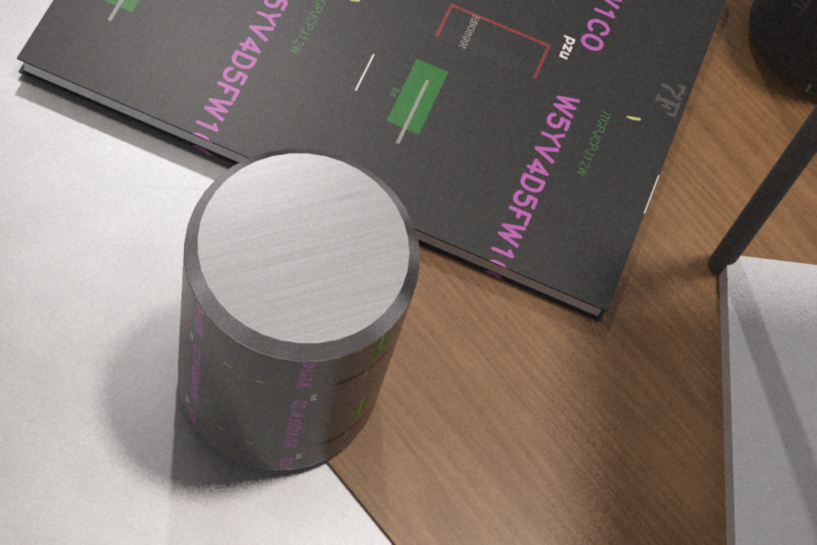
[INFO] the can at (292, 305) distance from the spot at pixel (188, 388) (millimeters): 87
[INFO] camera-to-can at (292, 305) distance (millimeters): 500
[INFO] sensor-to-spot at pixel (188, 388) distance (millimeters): 570
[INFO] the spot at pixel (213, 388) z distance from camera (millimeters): 542
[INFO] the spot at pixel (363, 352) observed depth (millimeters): 506
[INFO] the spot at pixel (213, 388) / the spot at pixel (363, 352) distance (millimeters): 64
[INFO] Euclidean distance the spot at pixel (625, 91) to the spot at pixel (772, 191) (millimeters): 101
